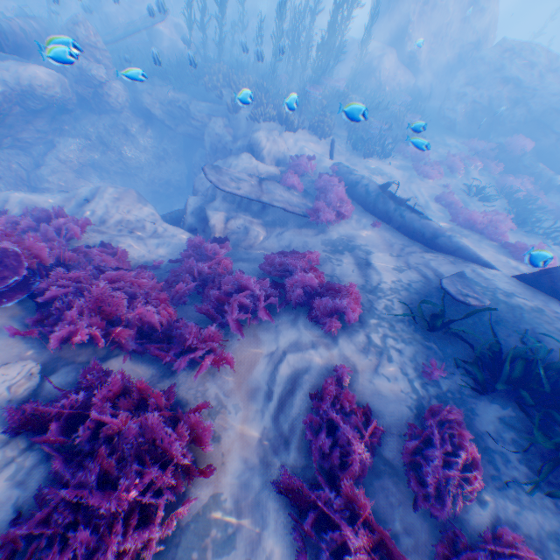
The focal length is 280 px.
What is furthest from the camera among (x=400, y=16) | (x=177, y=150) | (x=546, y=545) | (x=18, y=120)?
(x=400, y=16)

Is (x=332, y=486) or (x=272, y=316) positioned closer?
(x=332, y=486)

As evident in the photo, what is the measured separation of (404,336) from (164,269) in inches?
243

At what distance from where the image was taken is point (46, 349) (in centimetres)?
414

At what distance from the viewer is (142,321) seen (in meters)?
4.85

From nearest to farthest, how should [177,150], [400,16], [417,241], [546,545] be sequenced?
[546,545]
[417,241]
[177,150]
[400,16]

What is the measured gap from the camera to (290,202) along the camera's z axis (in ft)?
32.0

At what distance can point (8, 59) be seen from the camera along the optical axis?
11977 mm

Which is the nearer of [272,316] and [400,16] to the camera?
[272,316]

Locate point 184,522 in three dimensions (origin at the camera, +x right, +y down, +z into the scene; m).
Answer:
(-1.07, 2.71, 3.12)

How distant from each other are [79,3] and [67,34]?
1416cm

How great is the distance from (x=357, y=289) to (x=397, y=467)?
3.27m

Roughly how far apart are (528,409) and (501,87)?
70.5 ft

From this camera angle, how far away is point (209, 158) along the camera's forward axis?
46.3 ft

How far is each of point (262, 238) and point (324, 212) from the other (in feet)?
7.39

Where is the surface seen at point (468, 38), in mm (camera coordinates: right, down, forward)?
(13216, -16957, 19625)

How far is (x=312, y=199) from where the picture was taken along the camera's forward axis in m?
11.0

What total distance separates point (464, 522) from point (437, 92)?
84.4 ft

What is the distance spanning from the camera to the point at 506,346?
5.38 metres

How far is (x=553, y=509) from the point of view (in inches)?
139

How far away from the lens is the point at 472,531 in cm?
347

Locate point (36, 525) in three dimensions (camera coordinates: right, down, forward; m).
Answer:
(-2.30, 2.31, 2.64)
